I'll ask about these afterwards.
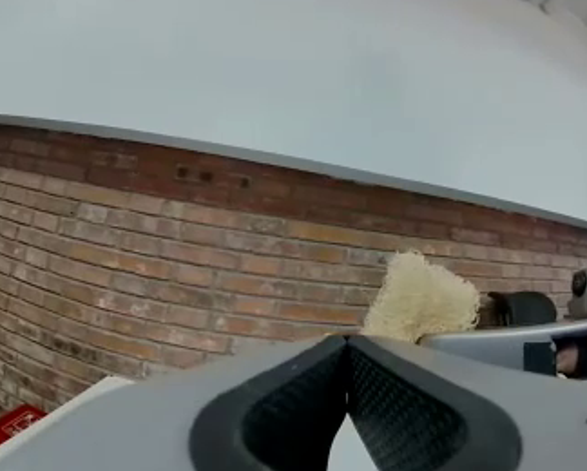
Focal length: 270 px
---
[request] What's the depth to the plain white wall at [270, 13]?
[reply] Close to 0.741 meters.
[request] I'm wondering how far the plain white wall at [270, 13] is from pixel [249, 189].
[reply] Close to 0.594 meters.
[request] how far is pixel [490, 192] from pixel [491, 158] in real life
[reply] About 0.131 meters apart.
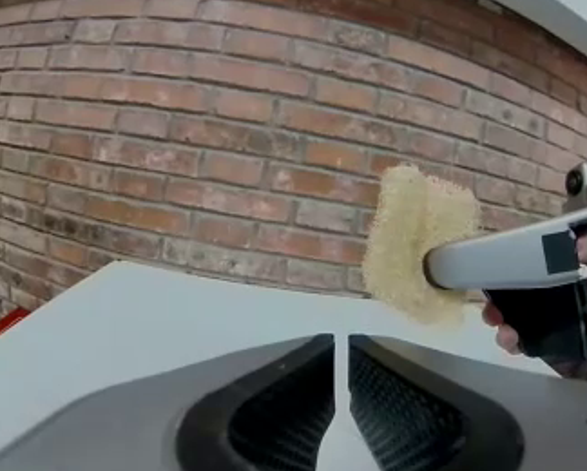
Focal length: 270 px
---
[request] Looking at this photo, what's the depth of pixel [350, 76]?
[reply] That's 0.446 meters.
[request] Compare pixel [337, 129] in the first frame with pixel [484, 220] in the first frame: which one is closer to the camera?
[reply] Pixel [337, 129] in the first frame, I think.
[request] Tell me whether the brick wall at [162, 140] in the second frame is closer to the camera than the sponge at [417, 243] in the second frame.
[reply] no
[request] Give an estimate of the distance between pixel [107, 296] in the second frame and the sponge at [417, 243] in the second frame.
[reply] My estimate is 0.475 meters.
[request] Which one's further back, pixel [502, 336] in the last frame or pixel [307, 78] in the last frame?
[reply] Probably pixel [307, 78] in the last frame.
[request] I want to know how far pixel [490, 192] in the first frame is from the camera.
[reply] 0.729 meters.
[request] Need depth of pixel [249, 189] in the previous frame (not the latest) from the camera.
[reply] 0.820 meters or so.
